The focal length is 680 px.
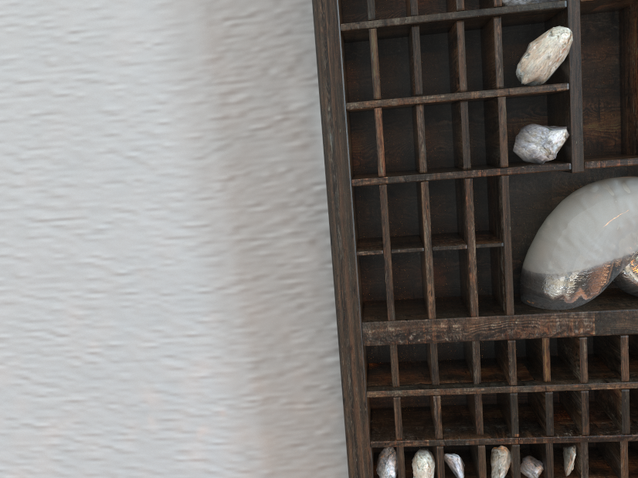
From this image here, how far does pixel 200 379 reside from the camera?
481mm

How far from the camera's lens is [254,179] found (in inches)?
18.2

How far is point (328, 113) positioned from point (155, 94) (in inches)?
5.7

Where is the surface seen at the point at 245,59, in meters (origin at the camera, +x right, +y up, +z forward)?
(-0.05, 0.12, 0.46)

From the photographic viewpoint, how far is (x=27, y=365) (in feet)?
1.61

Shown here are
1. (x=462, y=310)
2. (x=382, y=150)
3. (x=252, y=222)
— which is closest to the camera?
(x=382, y=150)

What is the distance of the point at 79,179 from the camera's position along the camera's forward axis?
0.47 m

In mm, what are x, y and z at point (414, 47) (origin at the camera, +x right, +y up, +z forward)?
(52, 105, 378)

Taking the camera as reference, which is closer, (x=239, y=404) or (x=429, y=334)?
(x=429, y=334)

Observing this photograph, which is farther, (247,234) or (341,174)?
(247,234)

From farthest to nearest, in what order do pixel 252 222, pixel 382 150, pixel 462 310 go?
pixel 252 222
pixel 462 310
pixel 382 150

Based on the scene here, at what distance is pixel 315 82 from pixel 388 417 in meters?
0.22

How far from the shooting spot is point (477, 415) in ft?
1.33

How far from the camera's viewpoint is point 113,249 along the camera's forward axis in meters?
0.48

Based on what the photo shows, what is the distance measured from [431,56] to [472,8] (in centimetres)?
4

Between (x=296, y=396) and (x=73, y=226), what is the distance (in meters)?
0.20

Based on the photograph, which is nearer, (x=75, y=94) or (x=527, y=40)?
(x=527, y=40)

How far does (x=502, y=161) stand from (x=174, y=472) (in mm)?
314

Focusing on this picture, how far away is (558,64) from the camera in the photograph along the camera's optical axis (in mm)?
367

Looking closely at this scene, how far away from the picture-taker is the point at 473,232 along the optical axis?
1.27ft

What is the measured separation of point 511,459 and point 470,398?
0.14 feet

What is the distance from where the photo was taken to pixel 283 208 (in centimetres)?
46

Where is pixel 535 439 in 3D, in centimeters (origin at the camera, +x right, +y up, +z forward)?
(13, -12, 40)
